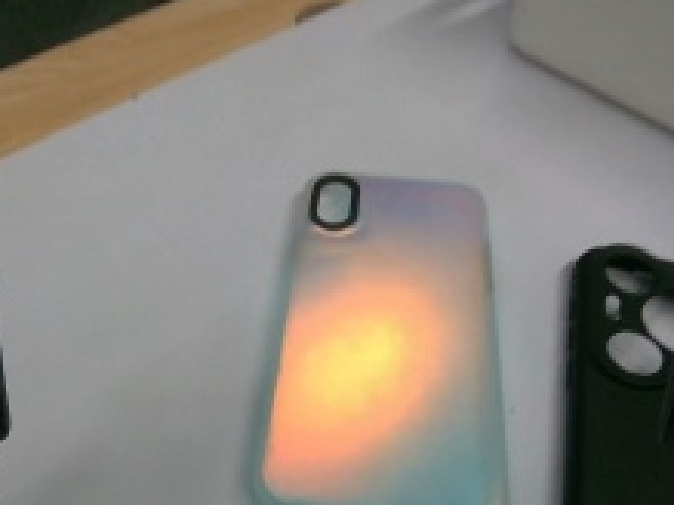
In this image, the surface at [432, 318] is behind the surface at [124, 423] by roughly 1.4 inches.
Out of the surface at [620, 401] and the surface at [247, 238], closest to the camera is the surface at [620, 401].
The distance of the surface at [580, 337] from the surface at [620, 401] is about 1.0 inches.
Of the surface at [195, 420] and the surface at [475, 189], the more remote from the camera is the surface at [475, 189].
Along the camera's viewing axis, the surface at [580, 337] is 9.3 inches out.
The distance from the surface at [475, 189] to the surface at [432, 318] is 2.7 inches.
